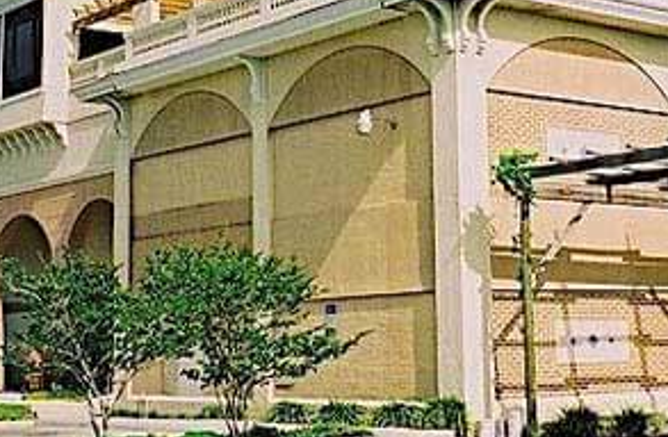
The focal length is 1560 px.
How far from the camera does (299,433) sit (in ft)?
74.9

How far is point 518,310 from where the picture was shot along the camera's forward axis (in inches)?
964

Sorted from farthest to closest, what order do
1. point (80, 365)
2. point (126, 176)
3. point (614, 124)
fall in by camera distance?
point (126, 176)
point (614, 124)
point (80, 365)

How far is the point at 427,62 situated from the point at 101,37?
14.5 m

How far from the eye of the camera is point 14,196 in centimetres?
3937

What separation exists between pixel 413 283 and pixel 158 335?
489cm

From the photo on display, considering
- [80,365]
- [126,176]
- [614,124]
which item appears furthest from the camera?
[126,176]

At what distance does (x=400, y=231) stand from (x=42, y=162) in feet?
48.5

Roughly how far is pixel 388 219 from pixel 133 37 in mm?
9529

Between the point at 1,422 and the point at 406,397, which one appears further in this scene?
the point at 1,422

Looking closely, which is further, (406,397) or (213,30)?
(213,30)

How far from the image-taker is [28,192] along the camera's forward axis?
38487 millimetres

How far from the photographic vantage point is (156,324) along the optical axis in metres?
21.9

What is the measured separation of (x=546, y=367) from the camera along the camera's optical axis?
24.8 meters

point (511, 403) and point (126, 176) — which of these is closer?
point (511, 403)

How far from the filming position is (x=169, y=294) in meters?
22.0

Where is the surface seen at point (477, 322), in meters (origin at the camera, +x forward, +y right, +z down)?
(23.98, 2.20, 1.59)

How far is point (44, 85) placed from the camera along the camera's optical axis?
37159 mm

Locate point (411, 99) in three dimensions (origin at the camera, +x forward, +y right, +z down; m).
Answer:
(25.22, 1.26, -1.94)

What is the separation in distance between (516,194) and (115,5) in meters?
14.0

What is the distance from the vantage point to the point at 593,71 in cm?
2620

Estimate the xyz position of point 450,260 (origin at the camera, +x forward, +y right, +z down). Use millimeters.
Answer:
(24188, 1803, 653)

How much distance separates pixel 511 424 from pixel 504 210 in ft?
11.0
